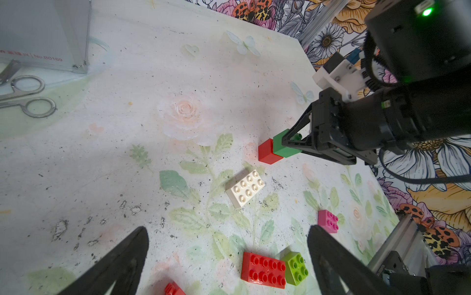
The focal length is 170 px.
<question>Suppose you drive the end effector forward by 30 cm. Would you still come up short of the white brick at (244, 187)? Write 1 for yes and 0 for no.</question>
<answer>0</answer>
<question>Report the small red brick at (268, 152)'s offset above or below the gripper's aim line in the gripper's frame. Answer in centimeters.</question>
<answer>6.8 cm down</answer>
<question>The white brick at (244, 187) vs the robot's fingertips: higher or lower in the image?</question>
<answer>higher</answer>
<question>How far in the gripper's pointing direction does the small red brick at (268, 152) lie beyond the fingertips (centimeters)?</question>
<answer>~21.0 cm</answer>
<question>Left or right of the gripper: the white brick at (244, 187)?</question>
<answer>right</answer>
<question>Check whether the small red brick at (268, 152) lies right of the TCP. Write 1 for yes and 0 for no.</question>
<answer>1</answer>
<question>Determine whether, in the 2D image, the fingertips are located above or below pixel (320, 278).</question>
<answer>above</answer>
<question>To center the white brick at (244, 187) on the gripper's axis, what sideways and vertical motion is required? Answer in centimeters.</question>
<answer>2.3 cm right and 9.7 cm down</answer>
